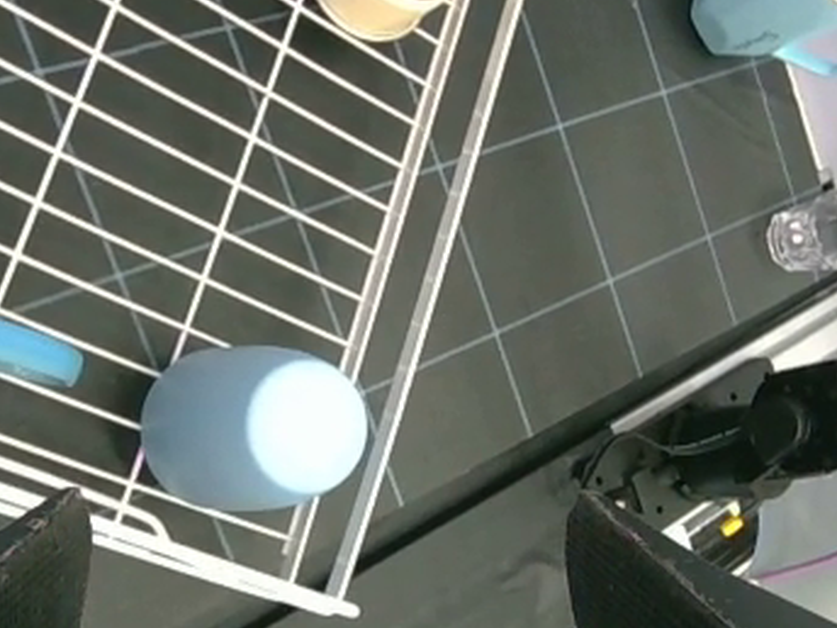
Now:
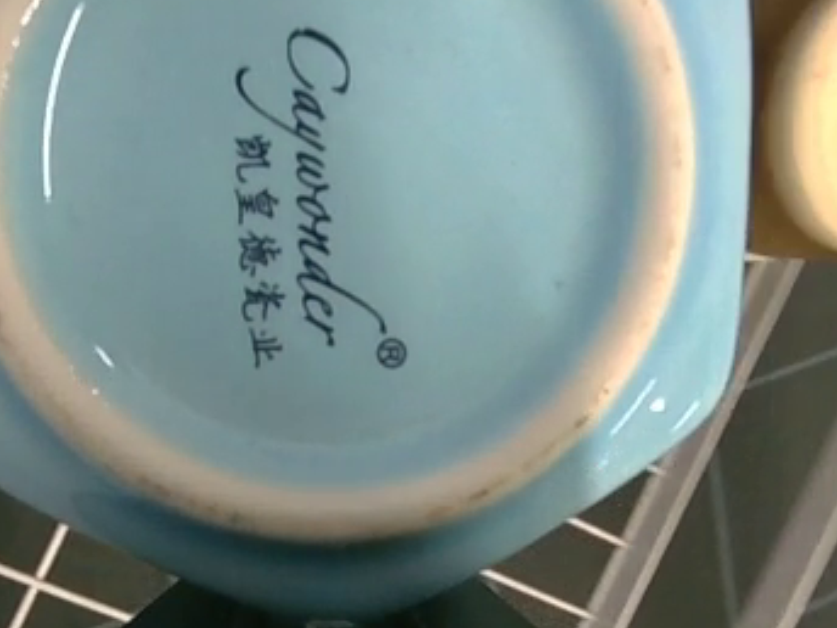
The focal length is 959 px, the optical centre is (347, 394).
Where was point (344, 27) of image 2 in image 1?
out of view
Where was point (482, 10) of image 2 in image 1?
out of view
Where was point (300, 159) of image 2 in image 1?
out of view
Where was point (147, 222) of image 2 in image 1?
out of view
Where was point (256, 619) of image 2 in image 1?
on the gripper
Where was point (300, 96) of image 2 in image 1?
out of view
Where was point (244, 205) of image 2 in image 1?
out of view
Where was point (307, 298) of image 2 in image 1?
out of view
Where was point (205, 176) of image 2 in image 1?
out of view
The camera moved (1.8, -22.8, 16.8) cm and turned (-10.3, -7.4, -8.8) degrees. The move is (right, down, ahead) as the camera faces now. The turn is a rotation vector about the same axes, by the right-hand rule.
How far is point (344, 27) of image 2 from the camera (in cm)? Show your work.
Match in image 1: out of view, so can't triangulate
Estimated depth ~ 6.7 cm
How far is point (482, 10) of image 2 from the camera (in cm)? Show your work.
Match in image 1: out of view, so can't triangulate
Estimated depth ~ 6.8 cm
